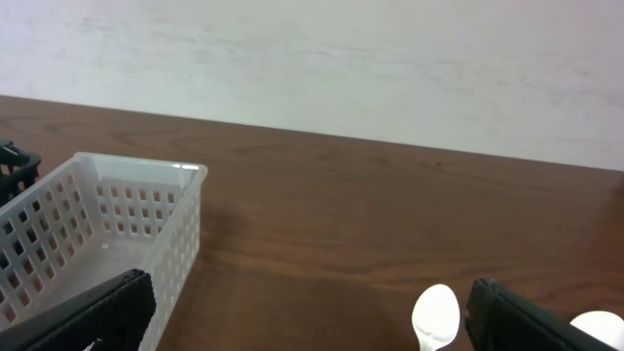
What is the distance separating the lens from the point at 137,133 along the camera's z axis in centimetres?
54.3

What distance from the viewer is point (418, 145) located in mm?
614

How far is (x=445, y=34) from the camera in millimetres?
515

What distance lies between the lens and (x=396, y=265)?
13.85 inches

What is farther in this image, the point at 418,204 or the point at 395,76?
the point at 395,76

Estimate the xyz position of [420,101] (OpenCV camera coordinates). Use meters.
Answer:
(0.183, -0.124, 0.571)

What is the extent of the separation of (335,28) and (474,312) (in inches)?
19.67

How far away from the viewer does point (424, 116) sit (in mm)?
583

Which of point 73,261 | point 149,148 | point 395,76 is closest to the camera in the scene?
point 73,261

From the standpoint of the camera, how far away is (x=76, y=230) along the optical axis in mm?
324

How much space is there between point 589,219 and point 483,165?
0.17 metres

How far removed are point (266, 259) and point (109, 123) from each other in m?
0.41

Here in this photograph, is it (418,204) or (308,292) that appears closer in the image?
(308,292)

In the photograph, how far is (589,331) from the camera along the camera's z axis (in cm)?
29.1

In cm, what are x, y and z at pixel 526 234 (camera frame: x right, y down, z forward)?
(26.9, 7.4, 42.2)

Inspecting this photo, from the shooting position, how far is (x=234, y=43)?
534 mm

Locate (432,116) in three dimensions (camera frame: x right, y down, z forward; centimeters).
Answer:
(20.6, -10.2, 58.3)

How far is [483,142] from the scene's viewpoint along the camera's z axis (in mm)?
602

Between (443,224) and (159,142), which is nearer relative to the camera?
(443,224)

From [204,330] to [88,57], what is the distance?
20.75 inches

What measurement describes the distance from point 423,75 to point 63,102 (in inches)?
25.22

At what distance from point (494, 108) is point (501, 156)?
10.0cm

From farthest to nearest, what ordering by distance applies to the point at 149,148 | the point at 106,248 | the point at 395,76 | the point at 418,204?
the point at 395,76
the point at 149,148
the point at 418,204
the point at 106,248
